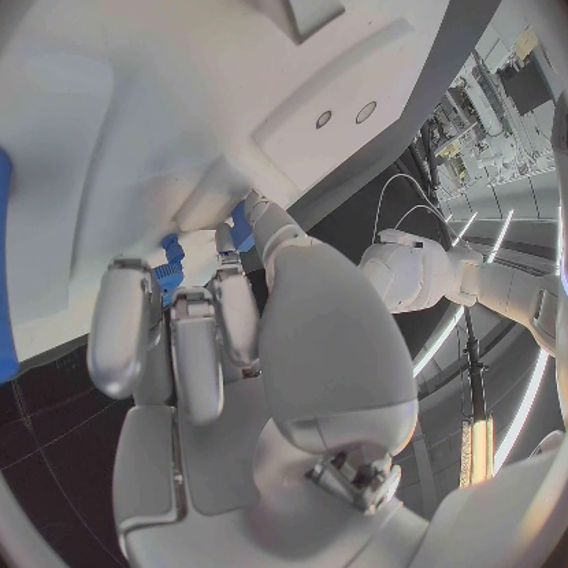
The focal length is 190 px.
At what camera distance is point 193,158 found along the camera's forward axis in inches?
2.95

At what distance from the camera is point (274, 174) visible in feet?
0.464

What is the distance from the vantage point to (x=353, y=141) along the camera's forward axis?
0.515ft

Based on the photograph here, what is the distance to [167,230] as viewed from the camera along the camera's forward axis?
0.111 meters

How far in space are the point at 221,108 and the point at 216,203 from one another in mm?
58

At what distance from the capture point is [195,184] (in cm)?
9.2

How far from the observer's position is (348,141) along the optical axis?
151 mm

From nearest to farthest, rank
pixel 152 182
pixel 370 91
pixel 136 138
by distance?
1. pixel 136 138
2. pixel 152 182
3. pixel 370 91

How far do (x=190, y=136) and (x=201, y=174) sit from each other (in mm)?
27

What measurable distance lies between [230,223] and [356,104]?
0.125m

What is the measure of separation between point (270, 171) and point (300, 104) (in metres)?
0.059

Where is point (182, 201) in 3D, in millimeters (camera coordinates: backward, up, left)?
(-98, 40, 62)

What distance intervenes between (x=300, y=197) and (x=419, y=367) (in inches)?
102.54

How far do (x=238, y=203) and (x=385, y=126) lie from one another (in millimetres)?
193

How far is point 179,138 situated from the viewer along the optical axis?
60mm

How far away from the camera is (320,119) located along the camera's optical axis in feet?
0.314

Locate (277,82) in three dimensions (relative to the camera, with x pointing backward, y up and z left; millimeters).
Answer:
(-64, 73, 2)

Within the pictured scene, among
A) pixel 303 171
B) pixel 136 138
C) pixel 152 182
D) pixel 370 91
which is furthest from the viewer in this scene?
pixel 303 171

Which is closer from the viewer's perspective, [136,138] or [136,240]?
[136,138]

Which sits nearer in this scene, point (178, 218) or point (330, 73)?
point (330, 73)

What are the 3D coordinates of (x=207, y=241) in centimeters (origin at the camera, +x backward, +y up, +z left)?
(-17.5, 3.4, 7.8)

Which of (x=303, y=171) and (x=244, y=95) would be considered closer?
(x=244, y=95)

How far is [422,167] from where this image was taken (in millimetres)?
538
